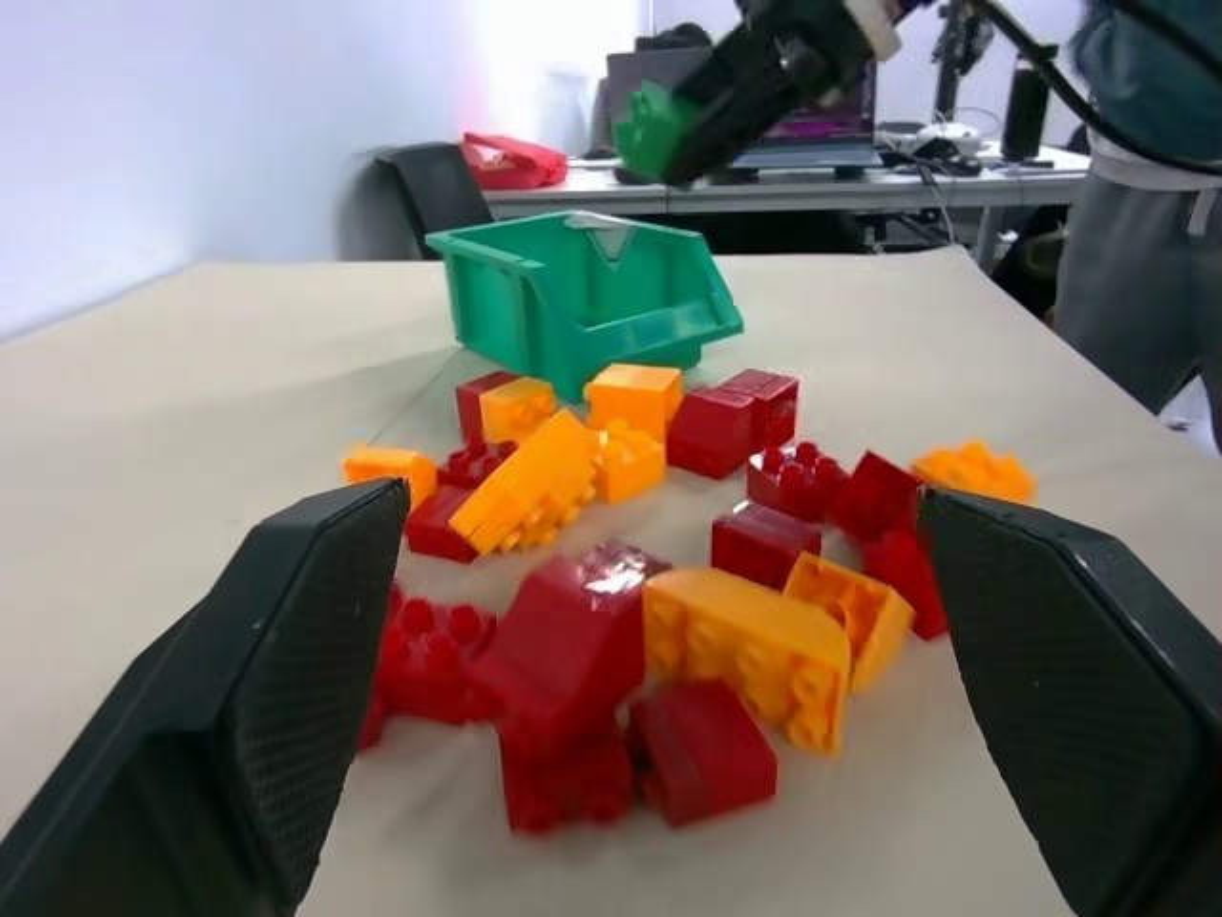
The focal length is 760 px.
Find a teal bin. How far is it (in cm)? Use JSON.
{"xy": [604, 268], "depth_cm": 54.4}
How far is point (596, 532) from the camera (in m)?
0.315
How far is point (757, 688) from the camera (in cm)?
20.6
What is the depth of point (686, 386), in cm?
46.2
